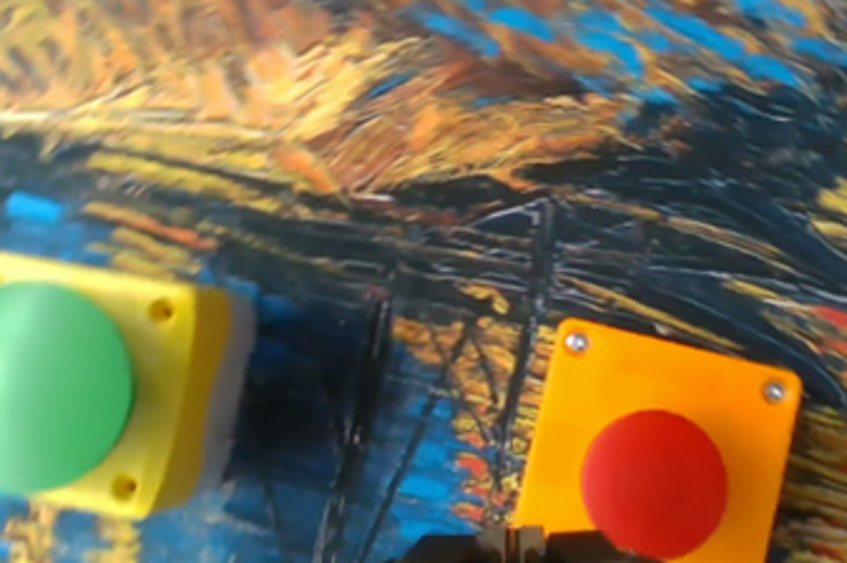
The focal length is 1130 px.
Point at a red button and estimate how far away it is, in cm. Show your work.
Pixel: (652, 471)
Edges: (603, 432), (708, 537)
Size in pixels = √((708 - 603)² + (537 - 432)²) = 148 px
Physical size ≈ 3.9 cm
Distance from the camera = focal length · physical size / size in pixels = 1130 · 3.9 / 148 = 29.8 cm
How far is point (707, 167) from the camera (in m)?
0.40
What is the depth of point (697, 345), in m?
0.39
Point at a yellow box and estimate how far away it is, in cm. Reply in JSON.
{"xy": [187, 327], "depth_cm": 33.6}
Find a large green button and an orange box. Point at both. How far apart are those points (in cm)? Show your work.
Large green button: at (26, 390), depth ≈ 31.1 cm
Orange box: at (629, 380), depth ≈ 32.7 cm
Gap across the image ≈ 16.6 cm
Depth gap = 32.7 - 31.1 = 1.6 cm
Total distance = √(gap across the image² + depth gap²) = √(16.6² + 1.6²) = 16.7 cm
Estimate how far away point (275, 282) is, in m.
0.40
